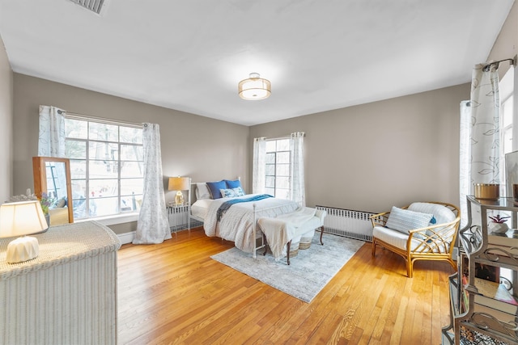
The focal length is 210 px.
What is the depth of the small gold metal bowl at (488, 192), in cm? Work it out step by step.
Endpoints: (473, 191), (499, 192)
Real size ≈ 15.3 cm
Size in pixels = √((499 − 473)² + (192 − 191)²) = 26 px
Distance from the camera = focal length × real size ÷ size in pixels = 210 × 15.3 ÷ 26 = 123.6 cm
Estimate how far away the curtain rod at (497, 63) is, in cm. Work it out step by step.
Endpoints: (481, 68), (516, 60)
Real size ≈ 29.1 cm
Size in pixels = √((516 − 481)² + (68 − 60)²) = 36 px
Distance from the camera = focal length × real size ÷ size in pixels = 210 × 29.1 ÷ 36 = 169.8 cm
